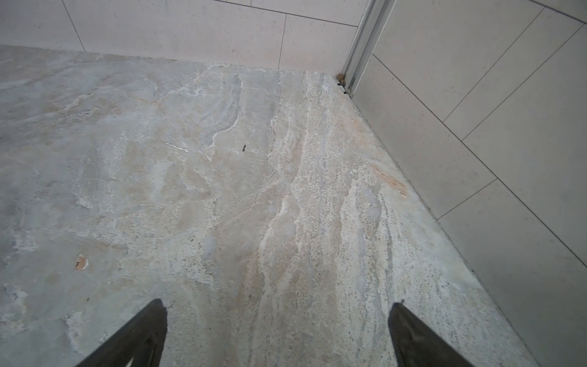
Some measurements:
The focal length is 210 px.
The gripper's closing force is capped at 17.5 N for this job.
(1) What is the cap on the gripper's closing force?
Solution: The gripper's closing force is capped at 17.5 N.
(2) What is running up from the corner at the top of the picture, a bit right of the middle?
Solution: It is a grey vertical strip that looks like metal trim or a frame edge.
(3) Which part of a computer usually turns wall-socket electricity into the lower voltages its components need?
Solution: The power supply unit
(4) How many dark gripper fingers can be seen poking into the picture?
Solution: There are two dark gripper fingers in view.
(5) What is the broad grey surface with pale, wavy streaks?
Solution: A stone-look surface
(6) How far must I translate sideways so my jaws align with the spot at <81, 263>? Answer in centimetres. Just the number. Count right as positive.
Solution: -14.5
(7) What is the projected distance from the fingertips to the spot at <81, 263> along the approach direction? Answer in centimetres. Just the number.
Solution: 5.0
